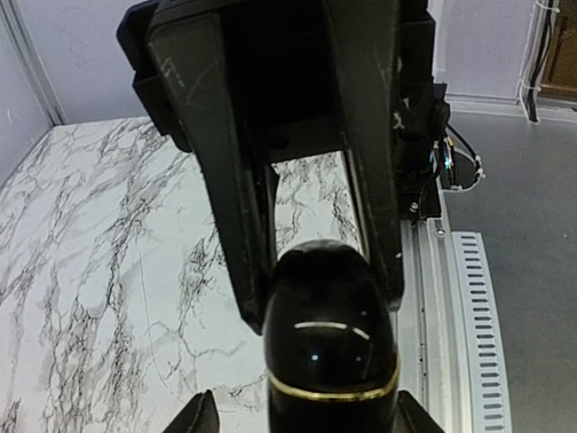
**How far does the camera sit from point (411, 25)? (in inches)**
4.3 inches

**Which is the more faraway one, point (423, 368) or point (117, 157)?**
point (117, 157)

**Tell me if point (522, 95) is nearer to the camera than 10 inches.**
no

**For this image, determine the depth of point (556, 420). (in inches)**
10.5 inches

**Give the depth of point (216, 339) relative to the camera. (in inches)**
14.9 inches

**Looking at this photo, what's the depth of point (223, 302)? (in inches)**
16.1 inches

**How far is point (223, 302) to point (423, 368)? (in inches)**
8.5 inches

